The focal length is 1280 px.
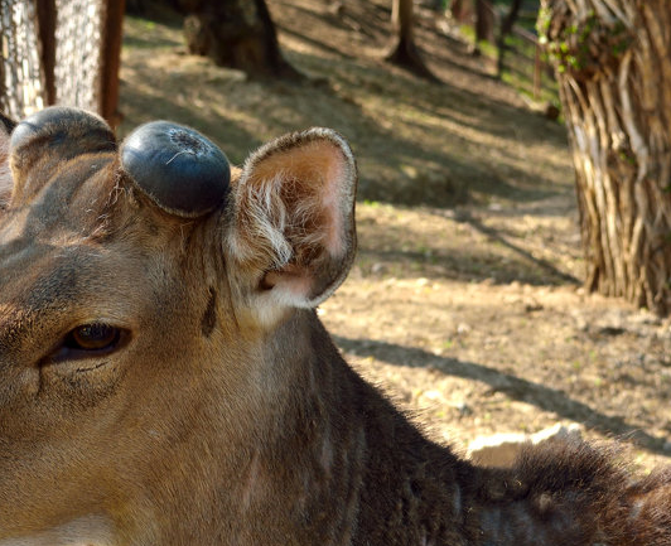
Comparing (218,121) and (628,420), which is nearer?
(628,420)

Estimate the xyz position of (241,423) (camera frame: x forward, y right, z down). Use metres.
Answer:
(2.61, -0.19, 0.31)

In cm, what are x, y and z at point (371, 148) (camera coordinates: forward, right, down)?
(1559, 43, -150)

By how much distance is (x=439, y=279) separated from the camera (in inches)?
376

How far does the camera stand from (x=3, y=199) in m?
3.04

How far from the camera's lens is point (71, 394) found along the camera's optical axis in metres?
2.39

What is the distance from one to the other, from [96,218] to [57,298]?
233 millimetres

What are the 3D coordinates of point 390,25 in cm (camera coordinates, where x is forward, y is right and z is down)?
(2566, 106, -485)

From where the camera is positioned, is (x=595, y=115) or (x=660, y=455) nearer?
(x=660, y=455)

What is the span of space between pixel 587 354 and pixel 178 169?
554cm

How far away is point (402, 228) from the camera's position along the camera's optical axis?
11.3m

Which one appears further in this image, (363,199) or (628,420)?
(363,199)

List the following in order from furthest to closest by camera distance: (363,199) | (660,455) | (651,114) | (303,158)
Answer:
(363,199) → (651,114) → (660,455) → (303,158)

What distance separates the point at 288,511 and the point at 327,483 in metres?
0.11

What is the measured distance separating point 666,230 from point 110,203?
5860mm

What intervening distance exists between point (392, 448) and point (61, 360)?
0.83 m

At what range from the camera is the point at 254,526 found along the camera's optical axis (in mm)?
2627

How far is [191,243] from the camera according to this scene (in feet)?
8.48

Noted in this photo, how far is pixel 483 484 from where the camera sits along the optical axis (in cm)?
294

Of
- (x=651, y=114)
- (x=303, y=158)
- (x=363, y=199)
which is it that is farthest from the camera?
(x=363, y=199)

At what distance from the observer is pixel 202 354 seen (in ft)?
8.42

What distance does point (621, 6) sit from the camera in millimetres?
7663

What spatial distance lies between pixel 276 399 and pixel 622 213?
572 cm
